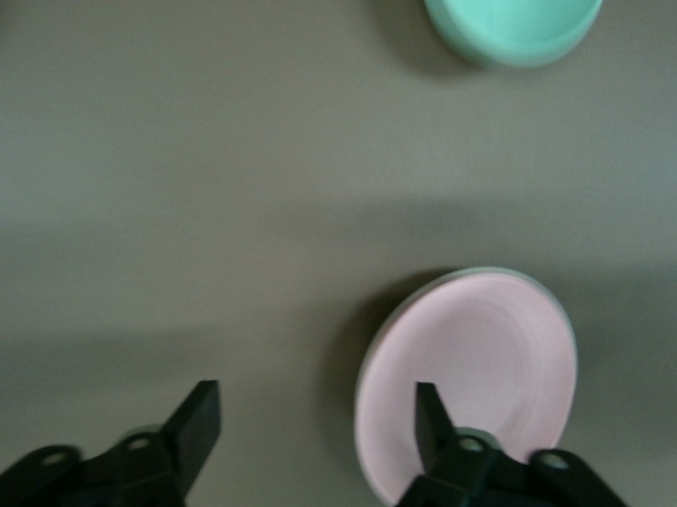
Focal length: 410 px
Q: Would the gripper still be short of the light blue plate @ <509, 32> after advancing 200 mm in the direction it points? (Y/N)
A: N.
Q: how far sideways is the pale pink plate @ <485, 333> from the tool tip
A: It's 122 mm to the right.
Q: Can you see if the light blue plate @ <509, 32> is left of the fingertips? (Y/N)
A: N.
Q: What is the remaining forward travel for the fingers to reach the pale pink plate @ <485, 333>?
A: 156 mm from the fingertips.
